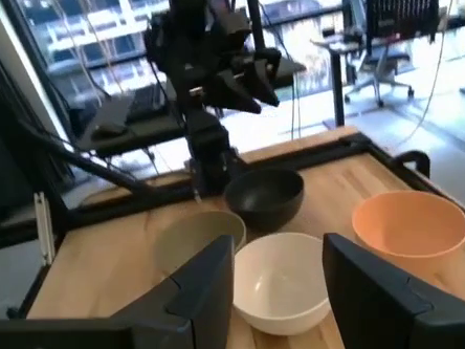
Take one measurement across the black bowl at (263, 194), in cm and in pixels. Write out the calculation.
True size ≈ 14.6 cm
Opposite edges: (225, 200), (302, 200)
Size in the image = 302 - 225 = 77 px
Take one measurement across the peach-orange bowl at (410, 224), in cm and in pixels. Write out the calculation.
True size ≈ 15.0 cm
Opposite edges: (362, 203), (459, 251)
Size in the image = sqrt((459 - 362)^2 + (251 - 203)^2) = 108 px
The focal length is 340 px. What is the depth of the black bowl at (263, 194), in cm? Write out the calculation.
Depth = focal length * true size / size in the image = 340 * 14.6 / 77 = 64.5 cm
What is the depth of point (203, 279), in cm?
7.4
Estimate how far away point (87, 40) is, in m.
3.246
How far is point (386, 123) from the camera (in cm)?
301.9
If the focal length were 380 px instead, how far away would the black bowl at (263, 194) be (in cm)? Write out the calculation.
Depth = focal length * true size / size in the image = 380 * 14.6 / 77 = 72.1 cm
